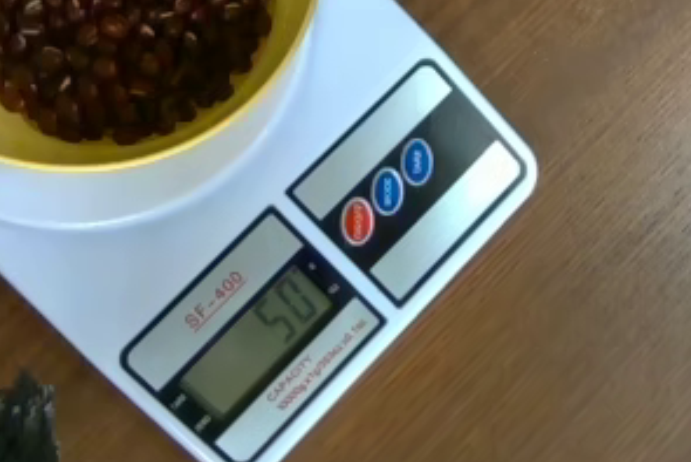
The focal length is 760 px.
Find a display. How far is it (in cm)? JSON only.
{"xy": [263, 336], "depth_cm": 24.9}
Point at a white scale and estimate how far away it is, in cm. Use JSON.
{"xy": [233, 266], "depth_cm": 24.7}
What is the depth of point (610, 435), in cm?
28.7
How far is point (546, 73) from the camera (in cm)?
29.7
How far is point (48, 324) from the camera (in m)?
0.255
